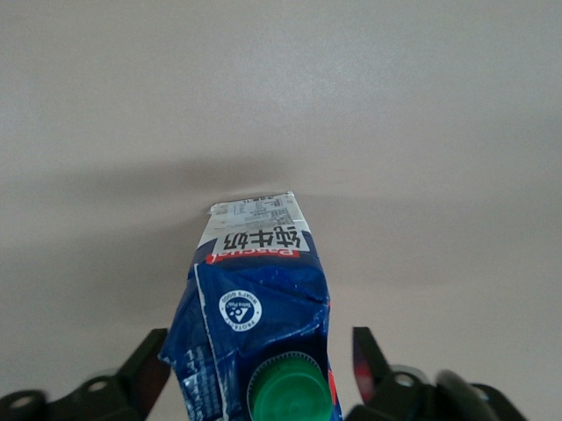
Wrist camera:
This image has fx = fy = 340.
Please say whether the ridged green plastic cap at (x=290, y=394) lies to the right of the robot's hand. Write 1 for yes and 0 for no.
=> 1
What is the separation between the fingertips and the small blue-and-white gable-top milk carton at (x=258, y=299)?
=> 3.1cm
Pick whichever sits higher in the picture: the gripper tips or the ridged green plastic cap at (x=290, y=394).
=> the gripper tips
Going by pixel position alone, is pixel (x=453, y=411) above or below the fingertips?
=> below
